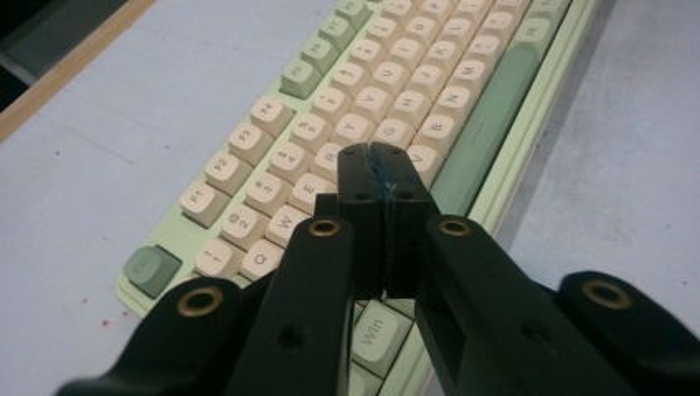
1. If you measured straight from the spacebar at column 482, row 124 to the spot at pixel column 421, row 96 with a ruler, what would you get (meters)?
0.033
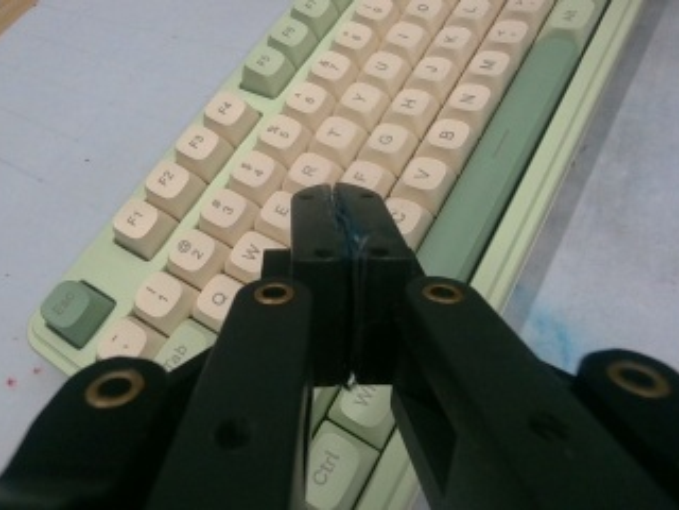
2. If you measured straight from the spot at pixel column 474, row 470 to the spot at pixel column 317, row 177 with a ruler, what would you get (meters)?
0.124
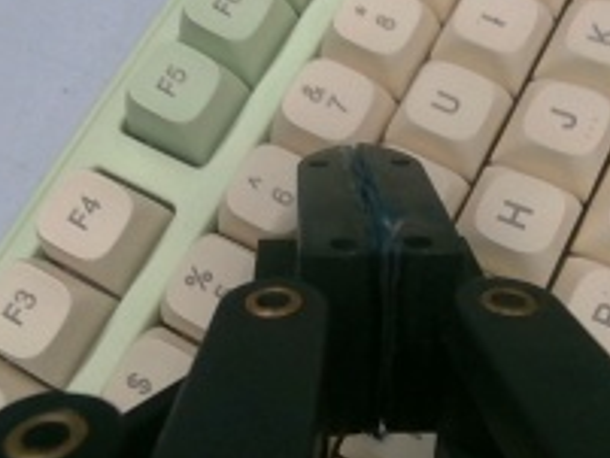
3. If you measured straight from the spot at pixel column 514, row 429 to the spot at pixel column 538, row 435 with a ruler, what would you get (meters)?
0.004
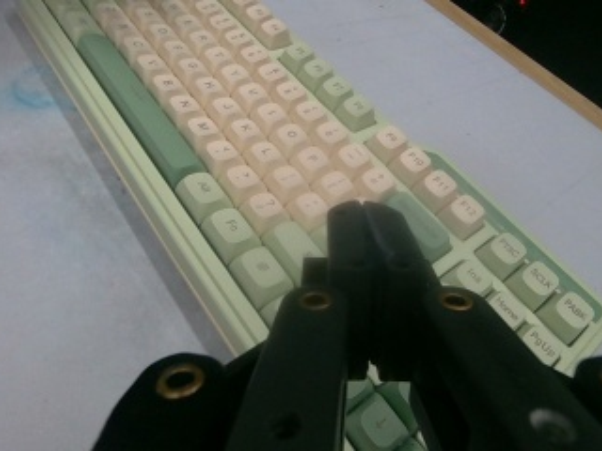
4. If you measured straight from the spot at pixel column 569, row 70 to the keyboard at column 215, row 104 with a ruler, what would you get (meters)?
1.761
